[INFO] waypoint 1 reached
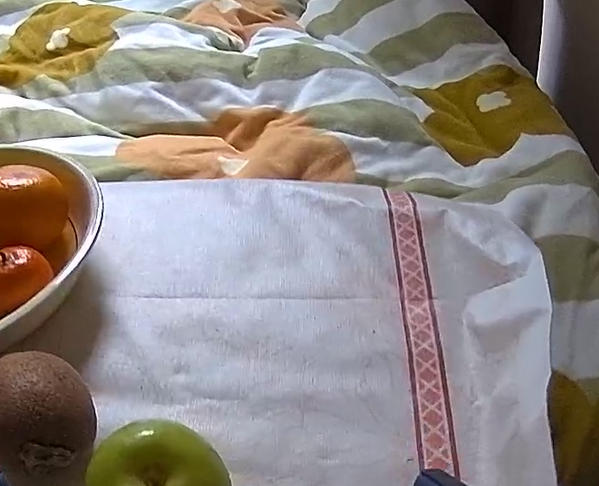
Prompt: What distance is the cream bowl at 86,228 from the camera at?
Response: 12.9 in

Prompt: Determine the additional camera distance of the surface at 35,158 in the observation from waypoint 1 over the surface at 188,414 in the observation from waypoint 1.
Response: 4.4 in

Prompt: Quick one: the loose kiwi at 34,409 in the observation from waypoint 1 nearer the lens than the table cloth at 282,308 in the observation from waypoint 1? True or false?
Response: true

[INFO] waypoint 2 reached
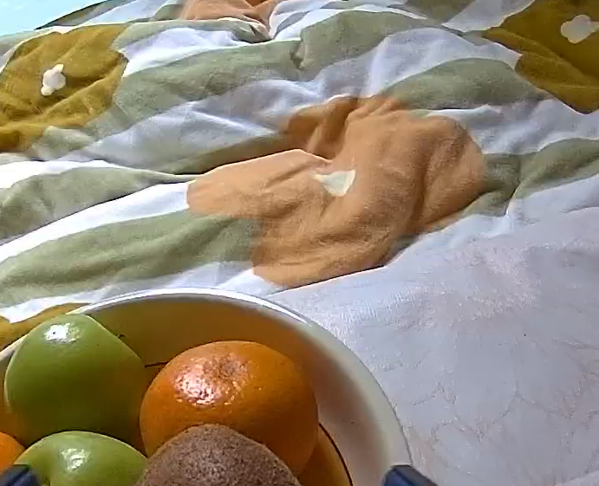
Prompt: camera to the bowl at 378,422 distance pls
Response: 7.7 in

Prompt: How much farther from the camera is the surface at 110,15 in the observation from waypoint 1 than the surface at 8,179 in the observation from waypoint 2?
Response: 10.1 in

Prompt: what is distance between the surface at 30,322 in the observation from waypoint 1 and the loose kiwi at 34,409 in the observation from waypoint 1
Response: 2.7 in

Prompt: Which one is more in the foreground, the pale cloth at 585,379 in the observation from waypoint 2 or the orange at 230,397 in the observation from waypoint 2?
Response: the orange

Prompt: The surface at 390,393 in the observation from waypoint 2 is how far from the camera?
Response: 9.5 in

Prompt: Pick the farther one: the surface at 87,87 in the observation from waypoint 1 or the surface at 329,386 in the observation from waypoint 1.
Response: the surface at 87,87 in the observation from waypoint 1

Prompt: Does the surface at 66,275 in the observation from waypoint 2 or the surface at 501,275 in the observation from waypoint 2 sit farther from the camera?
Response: the surface at 66,275 in the observation from waypoint 2

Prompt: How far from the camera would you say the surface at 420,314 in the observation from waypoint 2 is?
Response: 10.4 in

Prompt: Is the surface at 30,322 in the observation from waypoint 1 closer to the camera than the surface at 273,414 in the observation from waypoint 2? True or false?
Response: false

